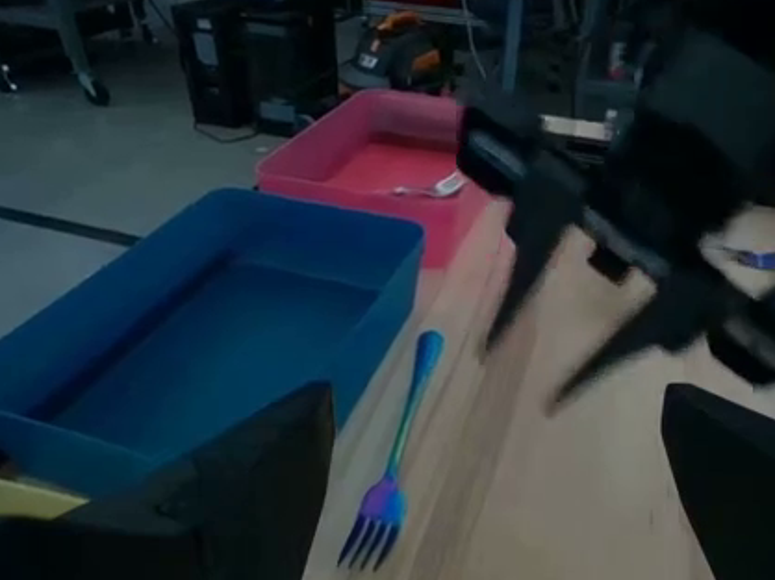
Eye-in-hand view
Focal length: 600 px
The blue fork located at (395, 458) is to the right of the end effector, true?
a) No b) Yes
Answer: a) No
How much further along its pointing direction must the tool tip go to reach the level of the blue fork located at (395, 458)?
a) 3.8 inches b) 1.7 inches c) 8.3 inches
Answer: c) 8.3 inches
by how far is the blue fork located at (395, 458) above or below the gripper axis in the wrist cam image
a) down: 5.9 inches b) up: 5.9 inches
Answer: a) down: 5.9 inches
